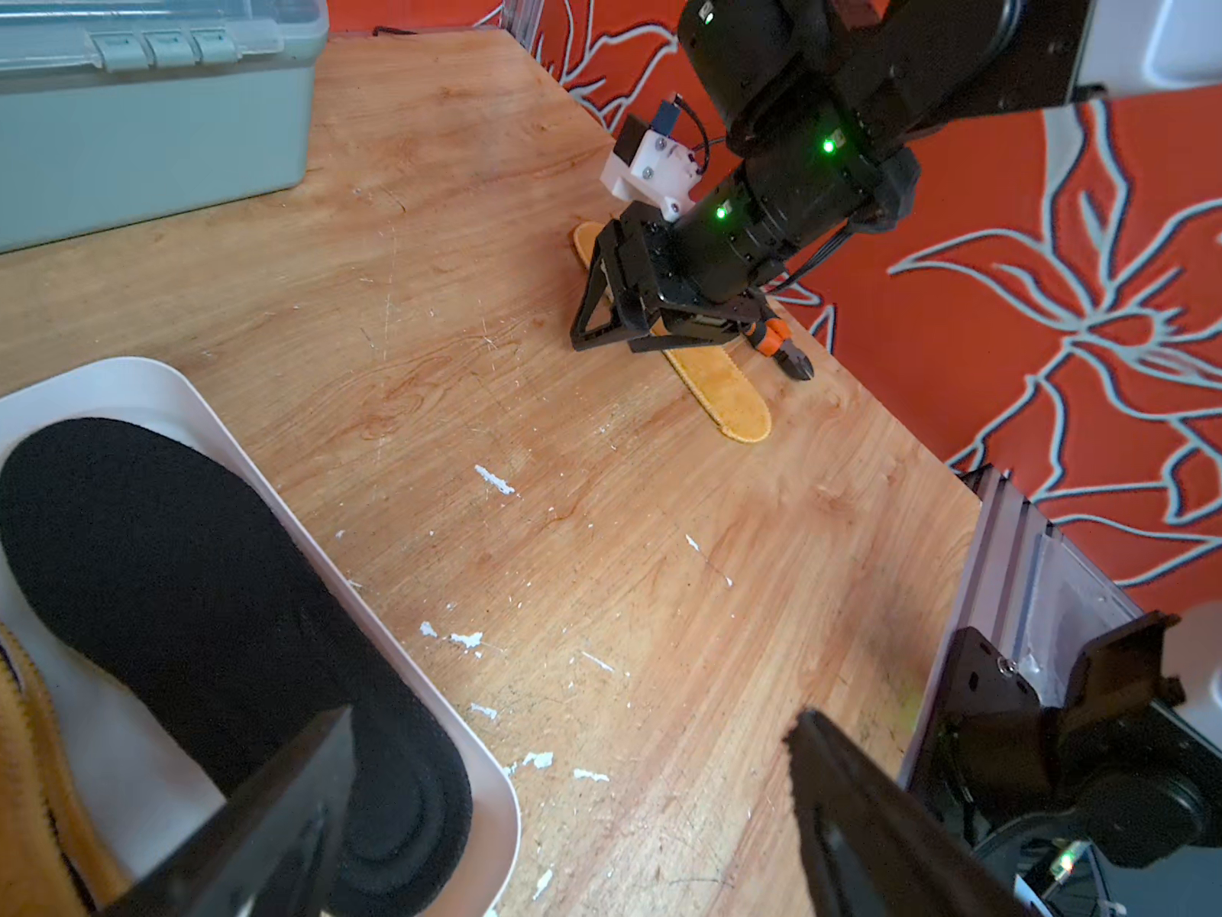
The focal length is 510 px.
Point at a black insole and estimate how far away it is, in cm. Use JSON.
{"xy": [162, 571], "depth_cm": 20.5}
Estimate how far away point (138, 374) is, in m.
0.232
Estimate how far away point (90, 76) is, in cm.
23.0
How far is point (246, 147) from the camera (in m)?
0.311
